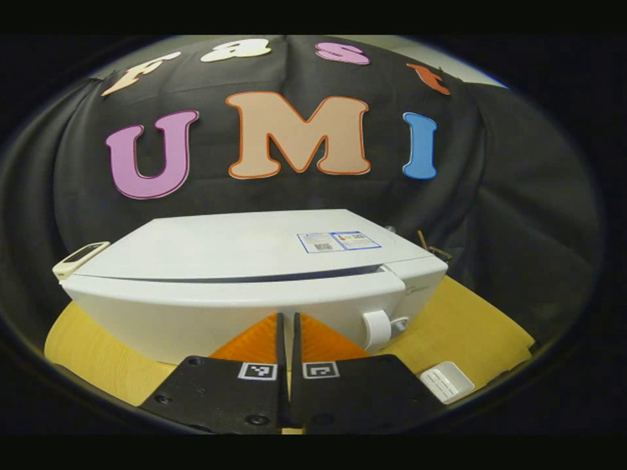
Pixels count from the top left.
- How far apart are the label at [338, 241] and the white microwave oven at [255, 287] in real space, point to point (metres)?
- About 0.132 metres, straight-line.
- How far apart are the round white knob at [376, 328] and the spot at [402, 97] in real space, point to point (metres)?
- About 0.708 metres, straight-line.
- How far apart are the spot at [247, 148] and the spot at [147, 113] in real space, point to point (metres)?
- About 0.315 metres, straight-line.
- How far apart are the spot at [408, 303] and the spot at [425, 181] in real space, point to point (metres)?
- About 0.577 metres, straight-line.
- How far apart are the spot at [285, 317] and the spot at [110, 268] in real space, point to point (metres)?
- About 0.191 metres, straight-line.
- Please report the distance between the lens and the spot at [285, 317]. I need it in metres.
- That's 0.146 metres.
